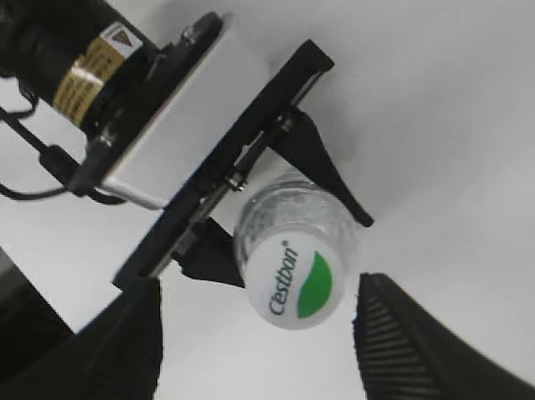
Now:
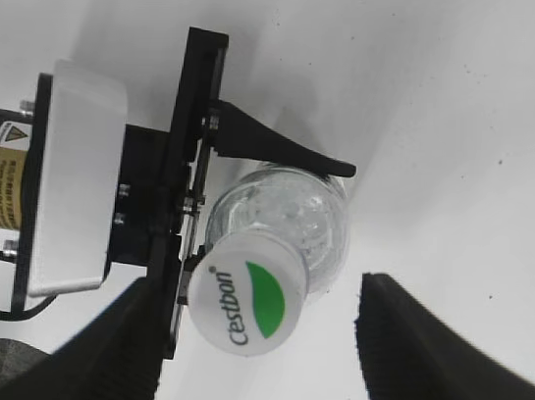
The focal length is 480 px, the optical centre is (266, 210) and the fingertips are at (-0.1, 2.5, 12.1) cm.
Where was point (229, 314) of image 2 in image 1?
[278, 285]
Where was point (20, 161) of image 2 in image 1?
[116, 63]
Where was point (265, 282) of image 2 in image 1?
[322, 274]
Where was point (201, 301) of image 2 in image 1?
[261, 263]
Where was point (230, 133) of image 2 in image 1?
[297, 142]
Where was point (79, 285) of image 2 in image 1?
[145, 199]
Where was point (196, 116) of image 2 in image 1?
[275, 111]
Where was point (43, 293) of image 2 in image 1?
[114, 190]
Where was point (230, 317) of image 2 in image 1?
[278, 287]
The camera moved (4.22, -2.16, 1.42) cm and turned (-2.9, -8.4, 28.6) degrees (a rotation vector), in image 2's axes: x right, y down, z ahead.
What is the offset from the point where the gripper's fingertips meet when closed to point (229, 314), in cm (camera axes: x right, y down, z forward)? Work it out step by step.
Same point in image 1: (278, 285)
Lens distortion: small
Without the rotation = (278, 285) rotated by (2.9, 8.4, -28.6) degrees = (375, 230)
Parallax in x = 375 - 229 = 146 px
Pixels from centre = 375 - 266 = 109 px
Depth = (focal length · move right - pixels from centre · move ahead) / parallax = (480 · 4.22 - 109 · 1.42) / 146 = (2025.6 - 154.78) / 146 = 1870.82 / 146 = 12.8 cm
Right of the camera = (x - centre x) · depth / focal length = (229 - 266) · 12.8 / 480 = -1.0 cm
Down from the camera = (y - centre y) · depth / focal length = (314 - 210) · 12.8 / 480 = 2.8 cm
Offset = (right, down, depth) - fingertips = (-1.0, 2.8, 12.8) - (-0.1, 2.5, 12.1) = (-0.9, 0.3, 0.7) cm
Would the fingertips close on that exact spot? maybe
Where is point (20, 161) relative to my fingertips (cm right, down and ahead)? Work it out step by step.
Same point in image 1: (116, 63)
Lens distortion: small
Without the rotation = (116, 63) rotated by (2.9, 8.4, -28.6) degrees = (131, 115)
Parallax in x = 131 - 20 = 111 px
Pixels from centre = 131 - 266 = -135 px
Depth = (focal length · move right - pixels from centre · move ahead) / parallax = (480 · 4.22 - (-135) · 1.42) / 111 = (2025.6 - (-191.7)) / 111 = 2217.3 / 111 = 20.0 cm
Right of the camera = (x - centre x) · depth / focal length = (20 - 266) · 20.0 / 480 = -10.2 cm
Down from the camera = (y - centre y) · depth / focal length = (161 - 210) · 20.0 / 480 = -2.0 cm
Offset = (right, down, depth) - fingertips = (-10.2, -2.0, 20.0) - (-0.1, 2.5, 12.1) = (-10.1, -4.5, 7.9) cm
Would the fingertips close on that exact spot? no
